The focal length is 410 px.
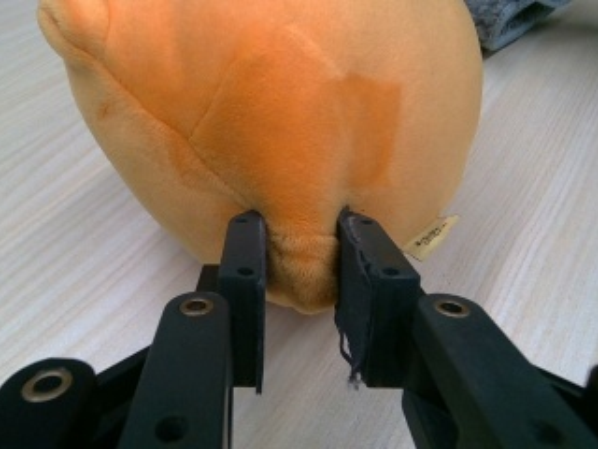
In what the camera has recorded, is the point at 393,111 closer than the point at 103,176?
Yes

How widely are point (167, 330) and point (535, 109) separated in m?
0.253

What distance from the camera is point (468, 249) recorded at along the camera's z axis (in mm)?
181

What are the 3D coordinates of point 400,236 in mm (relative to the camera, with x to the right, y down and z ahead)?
(34, 4, 140)

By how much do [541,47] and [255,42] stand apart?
26.4 centimetres

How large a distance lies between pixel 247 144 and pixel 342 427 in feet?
0.320

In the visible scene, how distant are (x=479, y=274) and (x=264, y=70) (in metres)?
0.125

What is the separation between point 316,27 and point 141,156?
56 millimetres

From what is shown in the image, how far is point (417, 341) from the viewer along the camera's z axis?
72 millimetres

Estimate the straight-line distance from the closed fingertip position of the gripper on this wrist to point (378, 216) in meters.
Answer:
0.026

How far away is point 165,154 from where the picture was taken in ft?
0.327

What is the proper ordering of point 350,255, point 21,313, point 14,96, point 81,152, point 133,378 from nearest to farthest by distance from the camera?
1. point 133,378
2. point 350,255
3. point 21,313
4. point 81,152
5. point 14,96

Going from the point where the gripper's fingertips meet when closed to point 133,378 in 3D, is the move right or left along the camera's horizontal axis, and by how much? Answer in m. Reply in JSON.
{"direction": "left", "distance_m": 0.028}

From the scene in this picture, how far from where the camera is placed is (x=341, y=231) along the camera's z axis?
9.8 cm

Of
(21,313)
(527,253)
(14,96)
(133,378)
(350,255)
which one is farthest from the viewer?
(14,96)

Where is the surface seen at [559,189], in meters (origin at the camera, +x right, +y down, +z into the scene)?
(0.125, -0.017, 0.205)

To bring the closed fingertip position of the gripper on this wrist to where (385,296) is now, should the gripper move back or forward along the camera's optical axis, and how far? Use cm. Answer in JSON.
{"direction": "back", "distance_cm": 3.7}

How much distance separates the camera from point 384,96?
0.110 meters

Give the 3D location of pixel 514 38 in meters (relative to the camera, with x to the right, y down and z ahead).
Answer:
(0.145, -0.126, 0.285)

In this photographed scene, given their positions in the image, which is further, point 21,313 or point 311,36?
point 21,313

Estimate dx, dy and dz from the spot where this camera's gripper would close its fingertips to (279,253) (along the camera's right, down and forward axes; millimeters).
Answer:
(-5, -1, -16)

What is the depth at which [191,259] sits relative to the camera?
0.172m

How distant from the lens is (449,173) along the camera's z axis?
0.135 m

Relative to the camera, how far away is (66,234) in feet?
0.581

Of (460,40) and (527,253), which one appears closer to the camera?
(460,40)

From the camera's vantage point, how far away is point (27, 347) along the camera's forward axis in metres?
0.145

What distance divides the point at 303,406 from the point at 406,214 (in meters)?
0.073
